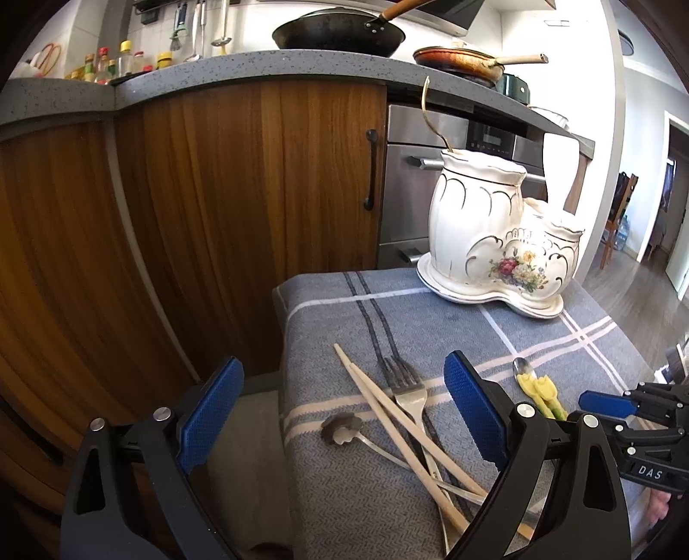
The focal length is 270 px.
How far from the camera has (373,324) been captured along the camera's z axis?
242 millimetres

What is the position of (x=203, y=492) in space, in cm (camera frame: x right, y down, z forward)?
(-30.2, 44.3, 37.5)

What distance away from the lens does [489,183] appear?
18.4cm

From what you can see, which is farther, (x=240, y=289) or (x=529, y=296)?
(x=240, y=289)

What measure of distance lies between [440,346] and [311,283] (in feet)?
0.503

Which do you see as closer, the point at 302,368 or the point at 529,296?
the point at 302,368

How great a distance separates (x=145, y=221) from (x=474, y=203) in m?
0.469

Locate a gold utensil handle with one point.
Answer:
[425, 105]

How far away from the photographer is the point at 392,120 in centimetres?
40.4

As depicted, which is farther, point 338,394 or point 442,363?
point 442,363

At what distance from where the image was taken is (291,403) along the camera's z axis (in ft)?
0.590

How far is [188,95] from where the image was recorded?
26.6cm

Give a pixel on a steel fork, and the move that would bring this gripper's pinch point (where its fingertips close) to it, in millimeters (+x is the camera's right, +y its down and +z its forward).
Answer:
(409, 392), offset (47, 43, 46)

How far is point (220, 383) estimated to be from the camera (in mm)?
85

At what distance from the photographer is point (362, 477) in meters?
0.130

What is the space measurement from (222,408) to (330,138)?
421 millimetres

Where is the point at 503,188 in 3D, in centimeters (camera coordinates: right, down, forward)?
(13.3, -8.1, 18.3)

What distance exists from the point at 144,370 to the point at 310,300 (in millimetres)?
311

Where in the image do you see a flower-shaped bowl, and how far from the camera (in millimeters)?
(342, 429), 153 millimeters

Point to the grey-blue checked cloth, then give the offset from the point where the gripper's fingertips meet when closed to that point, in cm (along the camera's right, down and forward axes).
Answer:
(430, 327), offset (8.1, 0.6, 10.9)

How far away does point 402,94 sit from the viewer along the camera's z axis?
16.02 inches
